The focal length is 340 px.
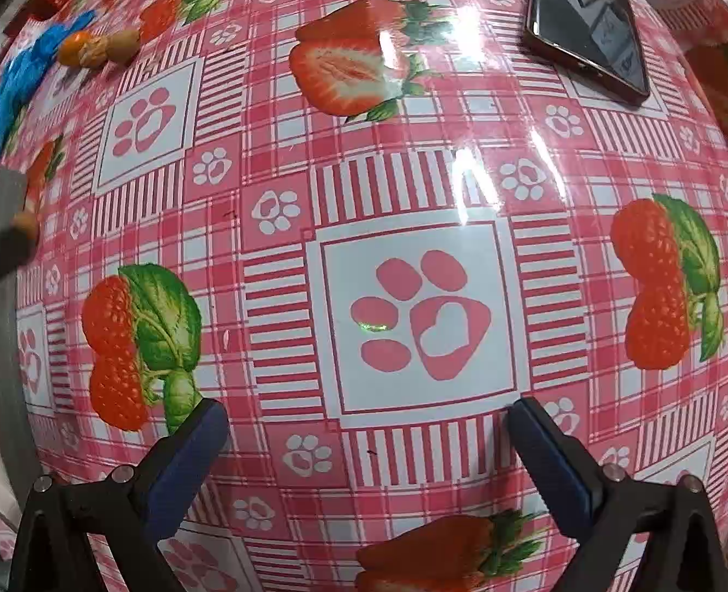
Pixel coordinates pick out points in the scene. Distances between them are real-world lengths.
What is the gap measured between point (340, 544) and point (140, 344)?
4.84 inches

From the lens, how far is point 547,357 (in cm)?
10.8

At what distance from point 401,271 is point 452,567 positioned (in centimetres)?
12.6

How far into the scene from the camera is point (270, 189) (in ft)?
0.41

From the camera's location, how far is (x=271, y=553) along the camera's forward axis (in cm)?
11.3

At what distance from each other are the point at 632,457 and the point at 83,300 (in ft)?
0.92

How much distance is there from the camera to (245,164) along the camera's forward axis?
12.6 cm

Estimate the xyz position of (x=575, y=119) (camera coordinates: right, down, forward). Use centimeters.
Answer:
(9.4, -8.0, 11.3)

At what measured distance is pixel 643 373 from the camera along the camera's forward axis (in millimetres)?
102

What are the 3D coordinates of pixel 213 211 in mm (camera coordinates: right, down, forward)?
(-62, -35, 126)

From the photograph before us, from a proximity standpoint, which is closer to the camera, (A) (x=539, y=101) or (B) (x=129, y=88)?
(A) (x=539, y=101)

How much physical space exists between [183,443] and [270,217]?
0.281 feet

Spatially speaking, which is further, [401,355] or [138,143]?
[138,143]

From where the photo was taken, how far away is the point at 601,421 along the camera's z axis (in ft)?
0.34

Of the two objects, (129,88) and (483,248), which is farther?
(129,88)

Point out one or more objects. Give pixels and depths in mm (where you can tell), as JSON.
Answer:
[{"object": "pink strawberry tablecloth", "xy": [408, 207], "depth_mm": 117}, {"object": "dark phone", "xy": [588, 27]}]

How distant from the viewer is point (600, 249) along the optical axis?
0.355 ft

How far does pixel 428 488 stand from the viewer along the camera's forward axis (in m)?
0.11
